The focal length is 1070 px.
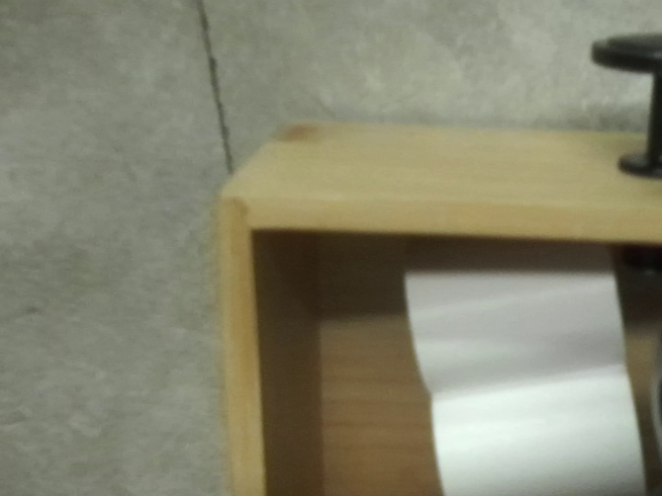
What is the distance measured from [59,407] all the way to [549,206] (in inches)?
6.64

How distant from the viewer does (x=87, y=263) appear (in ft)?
0.91

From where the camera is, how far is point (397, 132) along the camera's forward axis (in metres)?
0.23

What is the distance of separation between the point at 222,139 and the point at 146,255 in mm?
36

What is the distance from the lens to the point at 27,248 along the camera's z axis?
277 millimetres

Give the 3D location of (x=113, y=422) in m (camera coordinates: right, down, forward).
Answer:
(-0.055, 0.046, 0.293)

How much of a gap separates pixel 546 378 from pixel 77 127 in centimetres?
12.5

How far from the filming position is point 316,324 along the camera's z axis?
24.5 centimetres

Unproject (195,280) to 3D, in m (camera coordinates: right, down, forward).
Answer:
(-0.032, 0.008, 0.273)

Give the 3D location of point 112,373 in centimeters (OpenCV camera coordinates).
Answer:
(-5.4, 3.3, 28.7)

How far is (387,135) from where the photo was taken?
227 mm

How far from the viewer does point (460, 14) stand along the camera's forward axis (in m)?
0.24

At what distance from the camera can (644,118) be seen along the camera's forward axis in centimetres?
24.0

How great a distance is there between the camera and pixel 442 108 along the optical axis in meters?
0.25

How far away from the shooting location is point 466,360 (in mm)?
207

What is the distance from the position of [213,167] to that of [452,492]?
0.324ft

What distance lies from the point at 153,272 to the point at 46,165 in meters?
0.03
